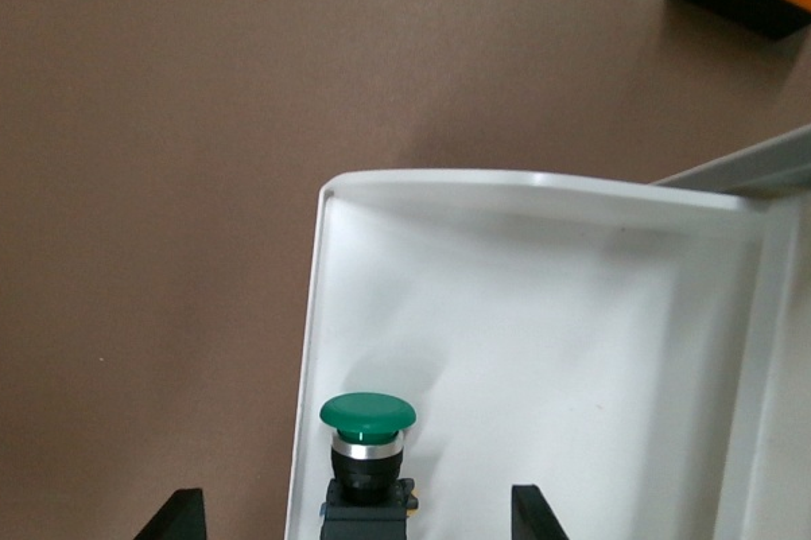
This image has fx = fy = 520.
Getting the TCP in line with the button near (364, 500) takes 0 cm to the right and 2 cm down.
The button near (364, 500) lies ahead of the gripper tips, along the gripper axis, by 4 cm.
